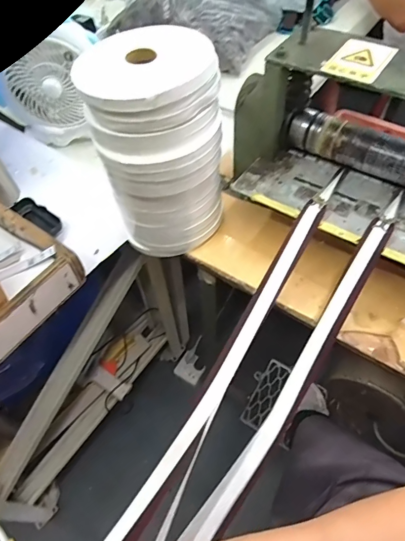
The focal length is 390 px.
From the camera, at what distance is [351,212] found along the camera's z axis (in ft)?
1.784

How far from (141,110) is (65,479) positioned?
1.124 metres

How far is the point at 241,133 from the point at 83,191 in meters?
0.320

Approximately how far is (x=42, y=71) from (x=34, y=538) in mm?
1151

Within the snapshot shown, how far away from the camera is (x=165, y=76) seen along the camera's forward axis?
0.431 metres

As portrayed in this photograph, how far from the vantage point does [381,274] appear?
590 millimetres

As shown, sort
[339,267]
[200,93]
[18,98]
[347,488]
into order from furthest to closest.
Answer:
[18,98]
[339,267]
[347,488]
[200,93]

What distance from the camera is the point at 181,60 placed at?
1.461ft

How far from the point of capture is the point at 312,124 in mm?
585

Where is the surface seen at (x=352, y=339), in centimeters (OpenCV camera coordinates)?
(20.7, 9.5, 53.7)

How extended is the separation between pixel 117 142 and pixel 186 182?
100 mm

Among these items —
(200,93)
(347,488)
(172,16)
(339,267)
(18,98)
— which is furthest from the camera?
(172,16)

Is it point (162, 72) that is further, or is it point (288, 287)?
point (288, 287)

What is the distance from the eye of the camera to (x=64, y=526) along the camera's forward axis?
3.621ft

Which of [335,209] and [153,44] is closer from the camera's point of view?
[153,44]

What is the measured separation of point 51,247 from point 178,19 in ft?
2.643

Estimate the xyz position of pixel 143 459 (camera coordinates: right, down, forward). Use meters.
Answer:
(-0.182, 0.583, 1.206)

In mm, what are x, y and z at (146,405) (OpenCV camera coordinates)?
(-183, 441, 1273)

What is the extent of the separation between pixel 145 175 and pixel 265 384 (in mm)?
901

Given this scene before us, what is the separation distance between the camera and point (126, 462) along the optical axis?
3.929ft

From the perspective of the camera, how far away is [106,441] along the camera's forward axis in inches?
47.58

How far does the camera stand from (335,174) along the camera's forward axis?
593 mm

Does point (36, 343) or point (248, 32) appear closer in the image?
point (36, 343)
